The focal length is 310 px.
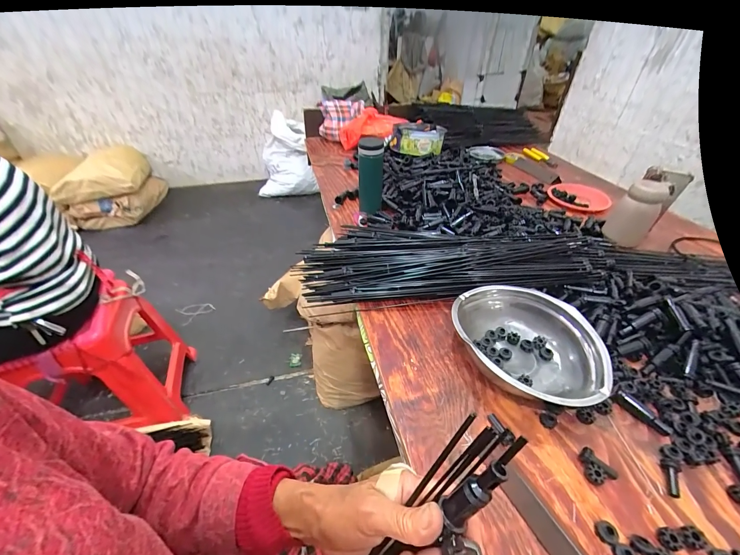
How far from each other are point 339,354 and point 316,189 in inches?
73.19

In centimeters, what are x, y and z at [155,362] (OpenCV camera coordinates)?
(-99.9, 39.4, 145.1)

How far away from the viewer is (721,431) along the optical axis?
0.40 meters

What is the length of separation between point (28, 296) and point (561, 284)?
1176 mm

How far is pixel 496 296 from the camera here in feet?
1.74

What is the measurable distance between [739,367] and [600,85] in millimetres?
2461

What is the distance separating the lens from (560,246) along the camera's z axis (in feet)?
1.99

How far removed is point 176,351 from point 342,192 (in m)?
0.99

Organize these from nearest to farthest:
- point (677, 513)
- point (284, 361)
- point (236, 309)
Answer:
1. point (677, 513)
2. point (284, 361)
3. point (236, 309)

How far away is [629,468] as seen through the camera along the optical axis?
0.37m

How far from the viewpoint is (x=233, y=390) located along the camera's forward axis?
128.3 centimetres

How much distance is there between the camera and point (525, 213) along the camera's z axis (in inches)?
31.59

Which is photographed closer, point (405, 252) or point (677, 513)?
point (677, 513)

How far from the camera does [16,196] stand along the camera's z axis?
75.1cm

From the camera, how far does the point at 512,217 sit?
763 mm

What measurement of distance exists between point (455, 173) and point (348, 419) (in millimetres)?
966

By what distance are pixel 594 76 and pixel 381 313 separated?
8.515 feet

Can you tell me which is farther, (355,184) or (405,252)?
(355,184)

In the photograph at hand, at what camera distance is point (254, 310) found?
169.3 centimetres

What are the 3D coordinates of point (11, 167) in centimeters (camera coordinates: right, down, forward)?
(-85.9, -26.2, 74.8)

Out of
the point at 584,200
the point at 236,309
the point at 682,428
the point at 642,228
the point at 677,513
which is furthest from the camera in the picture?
the point at 236,309

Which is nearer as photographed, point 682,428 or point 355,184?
point 682,428

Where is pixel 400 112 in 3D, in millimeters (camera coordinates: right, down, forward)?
(132, -706, 1336)
